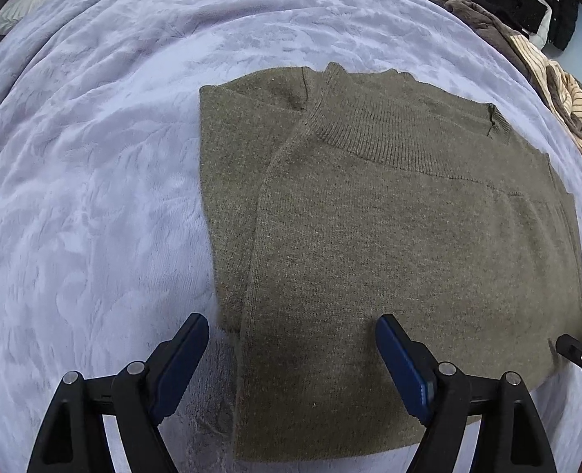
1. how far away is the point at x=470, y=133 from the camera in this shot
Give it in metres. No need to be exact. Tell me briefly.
0.19m.
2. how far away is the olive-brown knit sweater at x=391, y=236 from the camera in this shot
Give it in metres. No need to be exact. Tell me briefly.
0.15m.
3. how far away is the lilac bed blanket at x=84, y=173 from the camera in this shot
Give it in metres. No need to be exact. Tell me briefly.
0.15m.
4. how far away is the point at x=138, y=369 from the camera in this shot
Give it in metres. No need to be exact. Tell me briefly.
0.07m.
